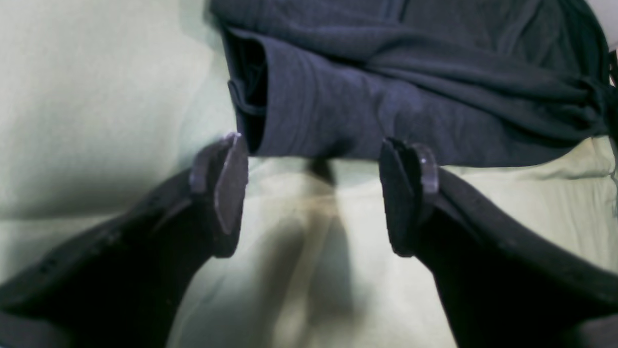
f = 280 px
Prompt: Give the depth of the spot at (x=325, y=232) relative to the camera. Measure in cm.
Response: 15 centimeters

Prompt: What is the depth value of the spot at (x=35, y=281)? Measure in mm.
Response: 49 millimeters

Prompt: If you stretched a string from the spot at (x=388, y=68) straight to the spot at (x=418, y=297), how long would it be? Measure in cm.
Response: 15 centimeters

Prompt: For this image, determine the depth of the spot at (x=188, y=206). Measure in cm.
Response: 7 centimeters

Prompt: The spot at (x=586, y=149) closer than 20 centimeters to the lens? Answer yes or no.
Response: no

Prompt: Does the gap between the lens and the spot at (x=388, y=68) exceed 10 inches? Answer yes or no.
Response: no

